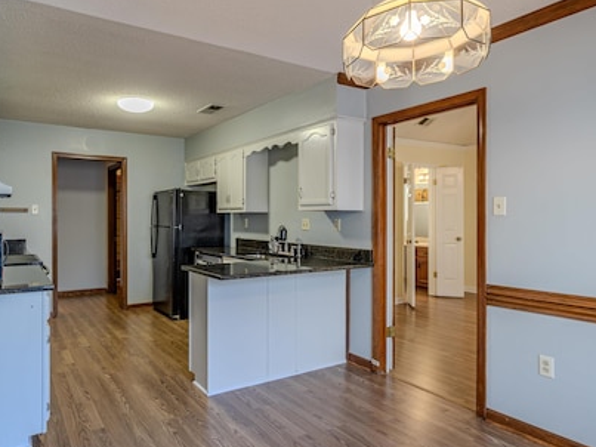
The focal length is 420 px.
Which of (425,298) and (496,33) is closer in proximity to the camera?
(496,33)

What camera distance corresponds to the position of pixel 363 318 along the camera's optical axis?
12.4ft

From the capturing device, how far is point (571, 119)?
8.63ft

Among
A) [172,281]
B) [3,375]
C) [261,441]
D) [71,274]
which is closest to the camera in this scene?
[3,375]

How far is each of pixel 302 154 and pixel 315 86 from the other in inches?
24.2

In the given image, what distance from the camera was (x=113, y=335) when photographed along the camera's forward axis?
4252 mm

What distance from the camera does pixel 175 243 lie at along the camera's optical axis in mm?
5058

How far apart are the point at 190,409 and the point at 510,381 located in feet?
6.67

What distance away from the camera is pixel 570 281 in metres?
2.64

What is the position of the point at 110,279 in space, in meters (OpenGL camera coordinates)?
(-3.07, -0.90, -6.49)

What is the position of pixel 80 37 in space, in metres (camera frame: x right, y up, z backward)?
(-1.43, 1.22, -2.56)

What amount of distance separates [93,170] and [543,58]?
5989 millimetres

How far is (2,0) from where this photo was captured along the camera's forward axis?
2069 millimetres

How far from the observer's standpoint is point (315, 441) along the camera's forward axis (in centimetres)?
250

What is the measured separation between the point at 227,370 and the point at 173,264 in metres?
2.29

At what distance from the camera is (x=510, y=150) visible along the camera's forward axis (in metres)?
2.88

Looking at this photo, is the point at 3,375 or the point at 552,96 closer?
the point at 3,375

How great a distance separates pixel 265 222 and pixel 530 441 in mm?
3126

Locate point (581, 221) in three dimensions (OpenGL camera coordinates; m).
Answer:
(1.52, 0.02, -2.60)

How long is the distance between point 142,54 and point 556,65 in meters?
2.60

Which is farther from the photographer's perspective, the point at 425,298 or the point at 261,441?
the point at 425,298

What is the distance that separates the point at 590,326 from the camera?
2.56 meters

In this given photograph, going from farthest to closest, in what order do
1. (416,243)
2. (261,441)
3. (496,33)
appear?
1. (416,243)
2. (496,33)
3. (261,441)
